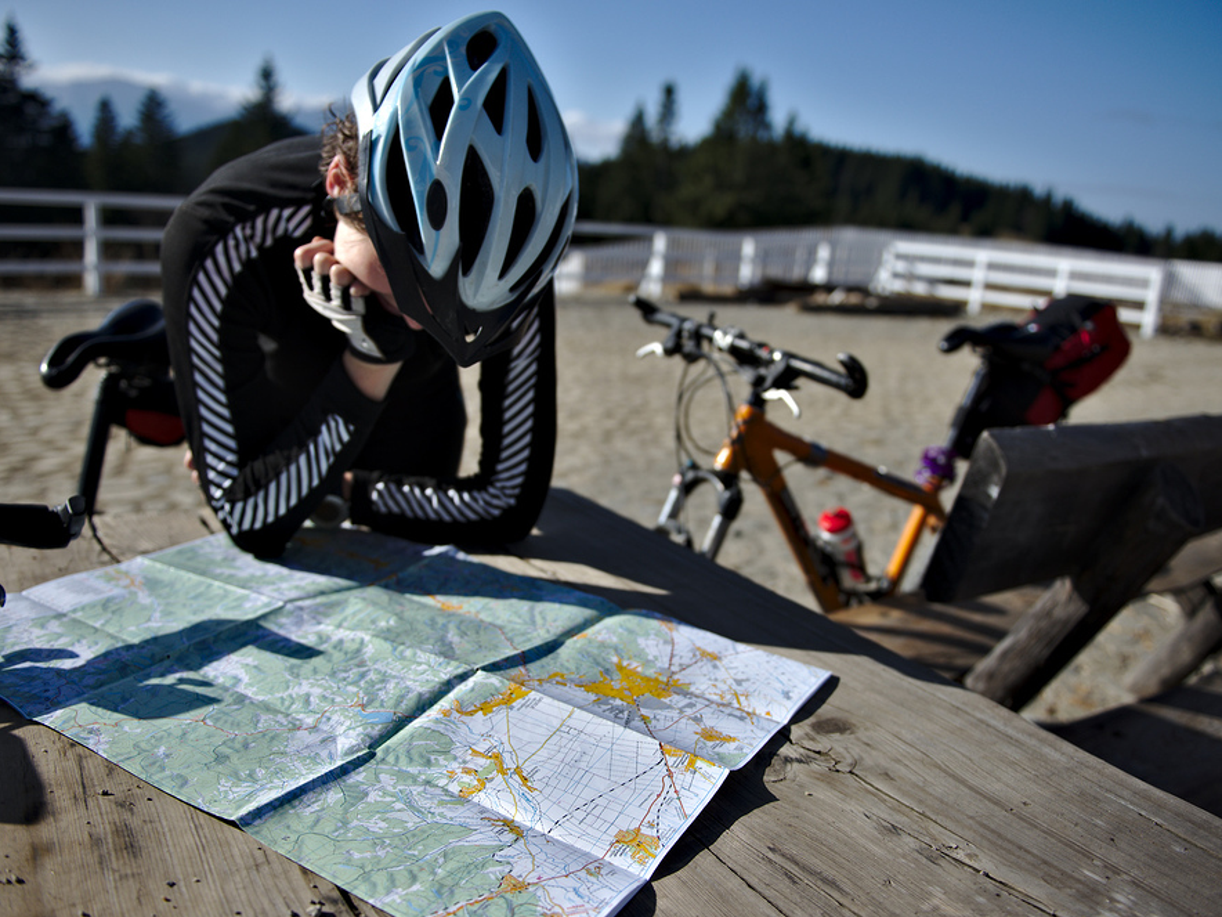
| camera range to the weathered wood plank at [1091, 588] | 1.31 m |
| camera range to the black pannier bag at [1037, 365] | 1.89 m |
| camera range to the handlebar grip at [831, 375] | 1.52 m |
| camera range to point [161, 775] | 0.79 m |
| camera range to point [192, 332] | 1.13 m |
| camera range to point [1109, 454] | 1.19 m |
